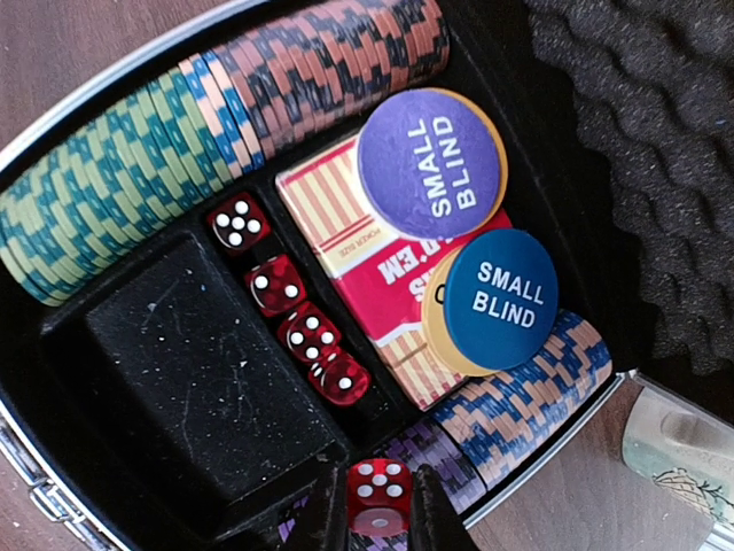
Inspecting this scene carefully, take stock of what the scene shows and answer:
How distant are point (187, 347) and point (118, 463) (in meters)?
0.05

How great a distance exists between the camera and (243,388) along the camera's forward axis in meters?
0.13

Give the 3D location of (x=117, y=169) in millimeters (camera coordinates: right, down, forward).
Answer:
(-64, -26, 80)

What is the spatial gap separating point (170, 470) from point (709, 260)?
0.666ft

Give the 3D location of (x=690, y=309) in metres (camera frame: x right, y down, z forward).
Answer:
(0.117, 0.013, 0.109)

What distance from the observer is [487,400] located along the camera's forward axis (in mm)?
127

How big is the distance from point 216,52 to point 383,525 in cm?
13.2

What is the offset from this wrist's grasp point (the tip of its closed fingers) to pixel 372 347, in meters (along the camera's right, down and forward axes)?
(-0.002, -0.030, 0.037)

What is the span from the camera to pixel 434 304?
0.12 metres

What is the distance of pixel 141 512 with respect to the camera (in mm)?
100

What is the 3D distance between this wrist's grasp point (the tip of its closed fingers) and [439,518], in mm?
30

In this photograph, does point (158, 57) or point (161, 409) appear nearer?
point (158, 57)

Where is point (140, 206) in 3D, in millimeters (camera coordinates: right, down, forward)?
(-60, -17, 88)

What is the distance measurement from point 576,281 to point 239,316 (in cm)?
12.2

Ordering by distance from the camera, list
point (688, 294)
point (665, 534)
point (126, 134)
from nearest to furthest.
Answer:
point (126, 134) < point (688, 294) < point (665, 534)

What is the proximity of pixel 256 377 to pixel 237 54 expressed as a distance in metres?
0.10

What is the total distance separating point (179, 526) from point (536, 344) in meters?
0.15

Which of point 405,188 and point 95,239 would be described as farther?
point 405,188

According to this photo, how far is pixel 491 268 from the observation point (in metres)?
0.12

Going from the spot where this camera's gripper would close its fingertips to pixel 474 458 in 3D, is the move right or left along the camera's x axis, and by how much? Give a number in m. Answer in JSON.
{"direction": "right", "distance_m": 0.032}

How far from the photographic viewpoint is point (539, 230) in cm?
13.0

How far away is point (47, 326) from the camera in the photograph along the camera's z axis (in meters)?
0.10

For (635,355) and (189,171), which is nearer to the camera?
(189,171)

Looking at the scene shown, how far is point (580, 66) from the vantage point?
10.2 cm

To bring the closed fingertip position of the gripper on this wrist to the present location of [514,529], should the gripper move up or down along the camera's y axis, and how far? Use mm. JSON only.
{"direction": "down", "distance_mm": 93}

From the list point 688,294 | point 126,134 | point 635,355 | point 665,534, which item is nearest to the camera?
point 126,134

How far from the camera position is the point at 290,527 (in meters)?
0.11
